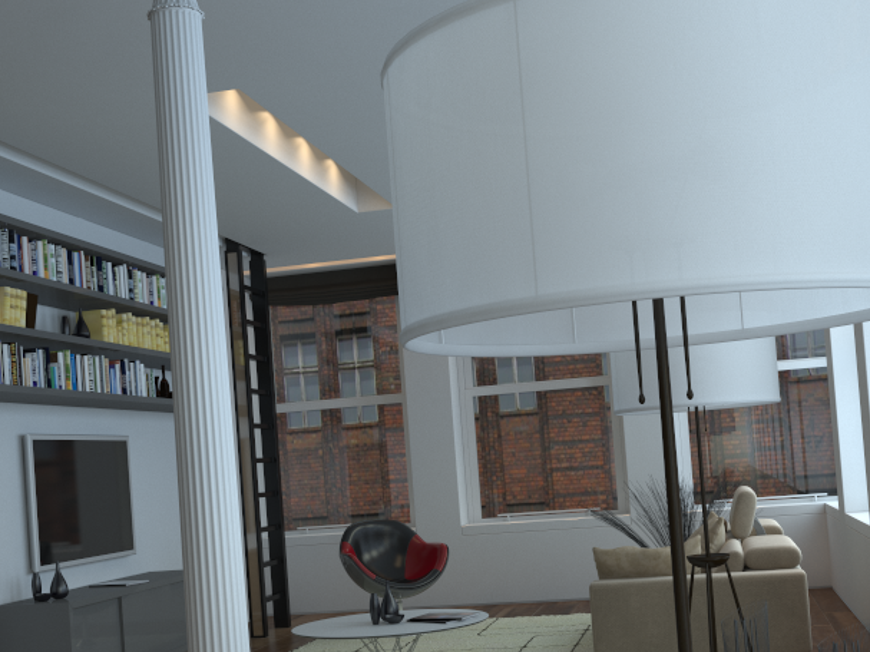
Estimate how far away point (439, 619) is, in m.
6.51
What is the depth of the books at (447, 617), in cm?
653.3
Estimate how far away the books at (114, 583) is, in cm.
798.8
